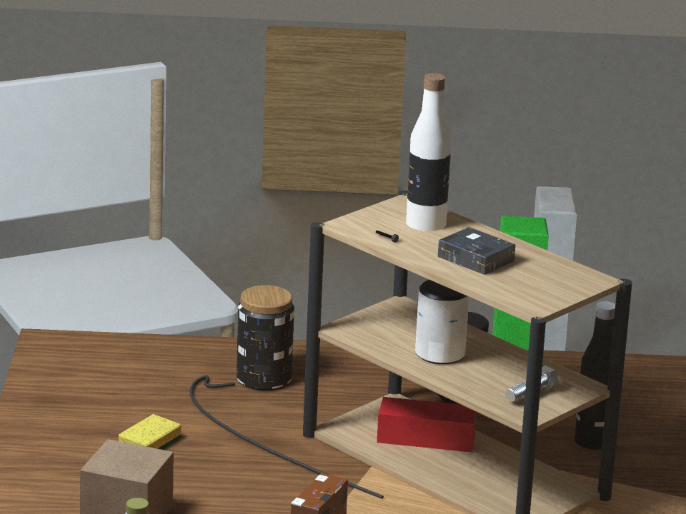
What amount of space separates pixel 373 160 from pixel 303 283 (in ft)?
2.060

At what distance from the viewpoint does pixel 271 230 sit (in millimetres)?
6377

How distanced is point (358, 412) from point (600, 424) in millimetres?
377

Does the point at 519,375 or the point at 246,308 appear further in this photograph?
the point at 246,308

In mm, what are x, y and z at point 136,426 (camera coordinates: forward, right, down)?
(3677, -313, 258)

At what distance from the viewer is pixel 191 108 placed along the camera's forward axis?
7.173m

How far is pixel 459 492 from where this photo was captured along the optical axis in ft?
11.676

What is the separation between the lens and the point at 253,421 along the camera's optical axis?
3.760 meters

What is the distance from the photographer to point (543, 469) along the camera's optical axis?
3.634m

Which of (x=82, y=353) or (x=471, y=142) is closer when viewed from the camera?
(x=82, y=353)

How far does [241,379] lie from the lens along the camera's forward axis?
3.860 meters

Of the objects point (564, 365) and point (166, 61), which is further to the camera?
point (166, 61)

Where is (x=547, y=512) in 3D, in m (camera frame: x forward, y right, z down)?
(3.518, 0.297, 0.371)

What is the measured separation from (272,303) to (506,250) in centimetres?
49.1

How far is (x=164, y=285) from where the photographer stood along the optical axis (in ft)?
16.233

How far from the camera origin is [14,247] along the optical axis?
621.0 cm

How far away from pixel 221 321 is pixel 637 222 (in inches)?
78.45
